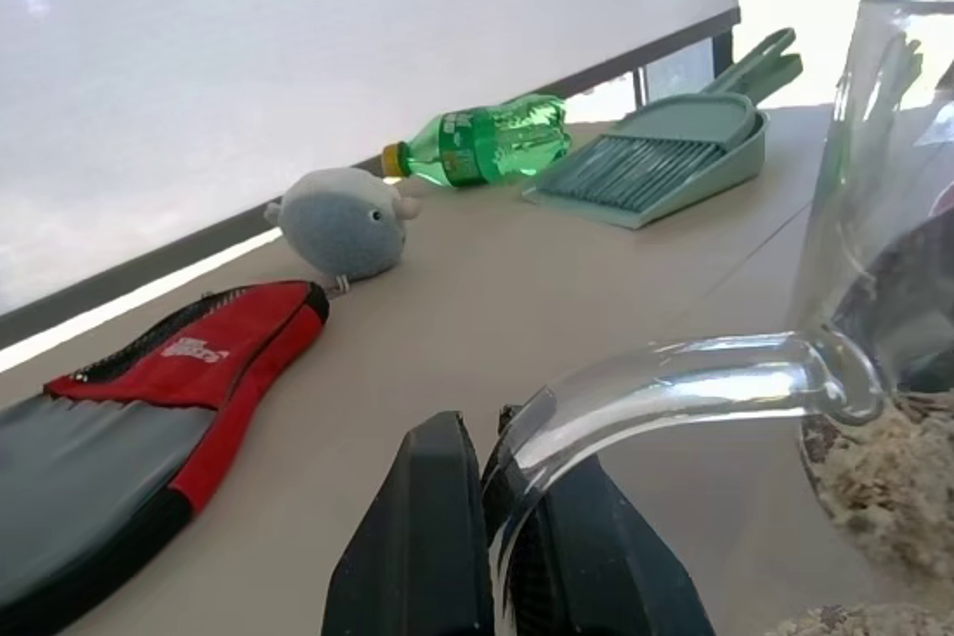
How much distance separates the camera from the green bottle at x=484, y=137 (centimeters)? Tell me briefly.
Around 54.8 centimetres.
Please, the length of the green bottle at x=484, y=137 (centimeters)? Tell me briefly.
Around 14.2 centimetres long.
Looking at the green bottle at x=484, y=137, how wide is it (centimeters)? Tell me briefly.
Looks like 6.0 centimetres.
